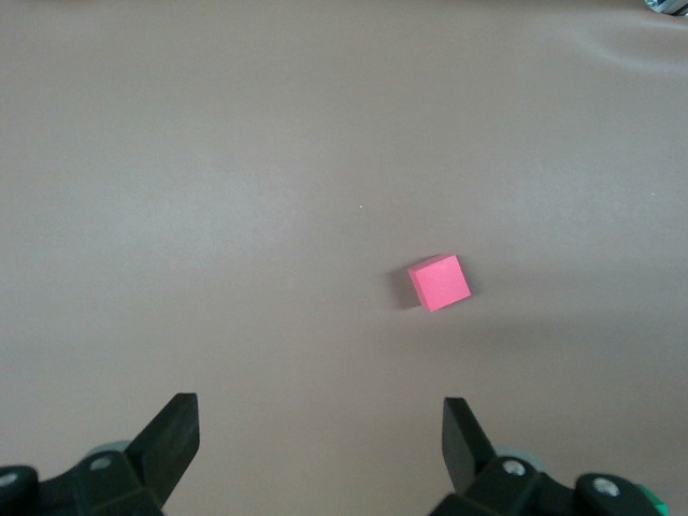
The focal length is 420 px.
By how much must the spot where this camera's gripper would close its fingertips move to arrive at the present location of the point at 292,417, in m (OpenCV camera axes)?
(-0.072, 0.171, 0.461)

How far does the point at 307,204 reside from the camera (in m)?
0.61

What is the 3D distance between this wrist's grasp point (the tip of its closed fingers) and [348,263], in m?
0.45

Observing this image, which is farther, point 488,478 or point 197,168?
point 197,168

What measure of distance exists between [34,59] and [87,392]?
490 mm

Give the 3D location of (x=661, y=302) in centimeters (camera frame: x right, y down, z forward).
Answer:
(47.4, 6.0, 62.2)

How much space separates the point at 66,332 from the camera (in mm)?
614

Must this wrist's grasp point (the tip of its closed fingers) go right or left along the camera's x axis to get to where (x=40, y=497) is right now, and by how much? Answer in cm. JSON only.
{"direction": "left", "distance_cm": 6.3}

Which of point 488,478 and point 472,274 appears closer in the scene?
point 488,478

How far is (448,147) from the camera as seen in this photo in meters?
0.61

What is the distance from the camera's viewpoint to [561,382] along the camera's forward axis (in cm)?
62.7

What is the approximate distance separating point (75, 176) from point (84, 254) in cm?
11.3

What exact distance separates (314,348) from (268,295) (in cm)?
10.5

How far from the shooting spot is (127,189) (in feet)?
1.98

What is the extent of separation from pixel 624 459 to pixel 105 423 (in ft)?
2.59

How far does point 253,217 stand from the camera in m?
0.61

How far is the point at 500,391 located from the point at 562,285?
18.5 centimetres

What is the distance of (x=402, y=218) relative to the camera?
61.2 cm

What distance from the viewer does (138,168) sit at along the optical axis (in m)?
0.60

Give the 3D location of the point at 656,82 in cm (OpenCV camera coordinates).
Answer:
(45.1, -26.3, 60.4)

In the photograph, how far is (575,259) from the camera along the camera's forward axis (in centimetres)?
61.8

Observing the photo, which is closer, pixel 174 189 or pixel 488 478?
pixel 488 478

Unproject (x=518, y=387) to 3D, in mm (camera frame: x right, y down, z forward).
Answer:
(259, 189, 626)

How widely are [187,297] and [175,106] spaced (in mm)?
277

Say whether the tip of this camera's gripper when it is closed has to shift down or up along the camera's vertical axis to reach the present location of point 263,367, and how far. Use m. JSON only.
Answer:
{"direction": "down", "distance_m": 0.094}
